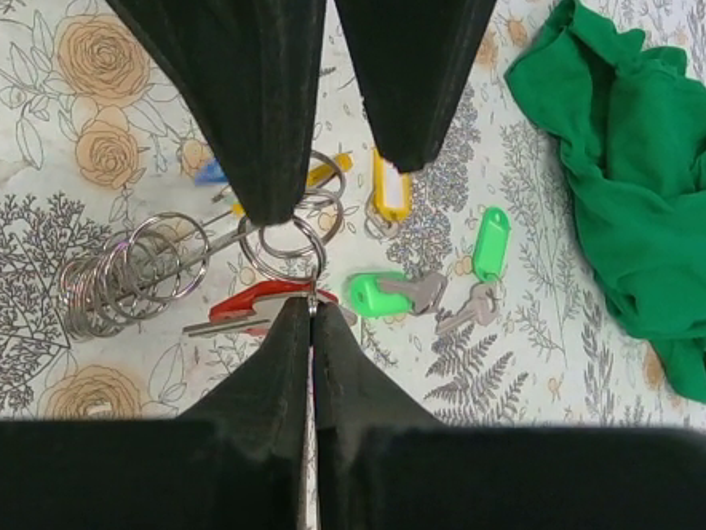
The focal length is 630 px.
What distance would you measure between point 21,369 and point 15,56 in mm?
120

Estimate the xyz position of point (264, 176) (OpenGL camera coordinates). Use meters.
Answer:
(-0.014, 0.014, -0.100)

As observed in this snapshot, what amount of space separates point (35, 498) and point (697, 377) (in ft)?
1.758

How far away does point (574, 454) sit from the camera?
0.034 metres

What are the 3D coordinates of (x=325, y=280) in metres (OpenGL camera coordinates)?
(-0.014, -0.007, -0.312)

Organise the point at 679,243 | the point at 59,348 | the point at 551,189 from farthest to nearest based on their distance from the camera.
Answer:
the point at 551,189 → the point at 679,243 → the point at 59,348

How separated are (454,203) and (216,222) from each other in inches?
5.98

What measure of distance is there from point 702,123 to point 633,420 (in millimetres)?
221

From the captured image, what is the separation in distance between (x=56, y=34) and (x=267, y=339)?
193mm

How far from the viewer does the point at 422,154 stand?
0.125 metres

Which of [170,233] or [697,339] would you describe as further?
[697,339]

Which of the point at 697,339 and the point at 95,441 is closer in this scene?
the point at 95,441

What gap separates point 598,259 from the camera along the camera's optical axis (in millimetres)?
413

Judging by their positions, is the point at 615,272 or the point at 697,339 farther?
the point at 697,339

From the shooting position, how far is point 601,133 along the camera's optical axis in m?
0.433

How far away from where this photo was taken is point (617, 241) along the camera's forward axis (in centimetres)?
39.5

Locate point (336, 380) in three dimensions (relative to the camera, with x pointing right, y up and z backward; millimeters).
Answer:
(-3, -17, -95)

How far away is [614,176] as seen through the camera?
0.426 meters

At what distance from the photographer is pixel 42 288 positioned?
0.233m

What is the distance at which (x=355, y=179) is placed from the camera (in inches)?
12.81

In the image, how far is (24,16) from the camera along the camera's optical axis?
0.760 feet

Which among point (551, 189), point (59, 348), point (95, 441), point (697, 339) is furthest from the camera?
point (697, 339)

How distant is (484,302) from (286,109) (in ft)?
0.993
